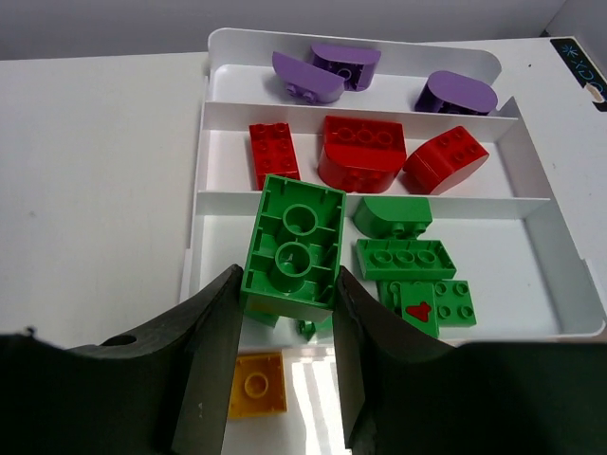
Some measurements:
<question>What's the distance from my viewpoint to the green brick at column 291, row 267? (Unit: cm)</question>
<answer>13.5 centimetres</answer>
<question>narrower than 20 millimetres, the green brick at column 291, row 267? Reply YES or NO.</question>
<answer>NO</answer>
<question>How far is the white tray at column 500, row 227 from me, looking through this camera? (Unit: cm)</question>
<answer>30.0 centimetres</answer>
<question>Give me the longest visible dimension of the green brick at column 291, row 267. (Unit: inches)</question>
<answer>2.0 inches</answer>
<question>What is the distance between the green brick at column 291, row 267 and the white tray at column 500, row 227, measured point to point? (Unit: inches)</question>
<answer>9.2 inches</answer>
